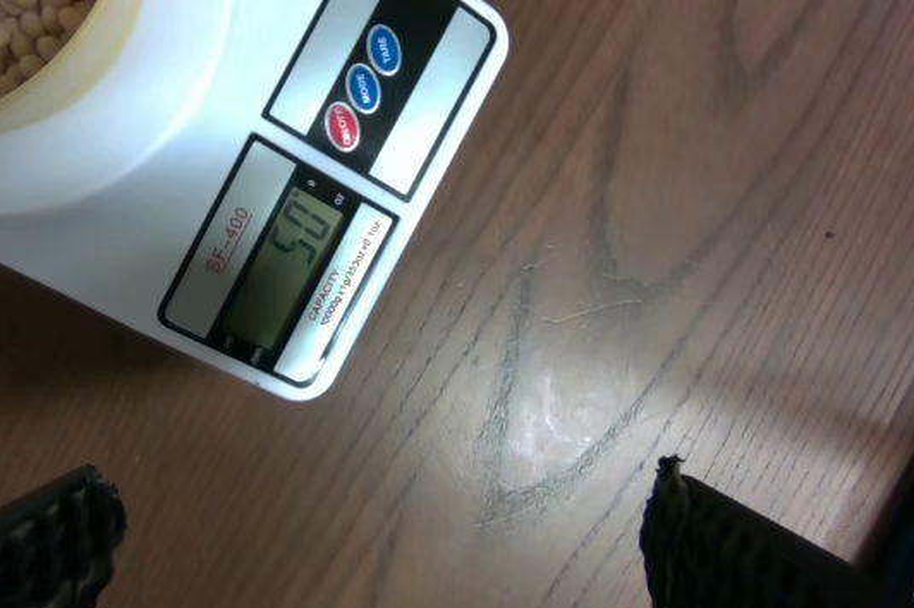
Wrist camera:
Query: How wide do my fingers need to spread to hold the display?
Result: 2.0 cm.
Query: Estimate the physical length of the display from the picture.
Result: 5.2 cm.
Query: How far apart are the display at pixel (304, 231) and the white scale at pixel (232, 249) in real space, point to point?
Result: 2.4 cm.
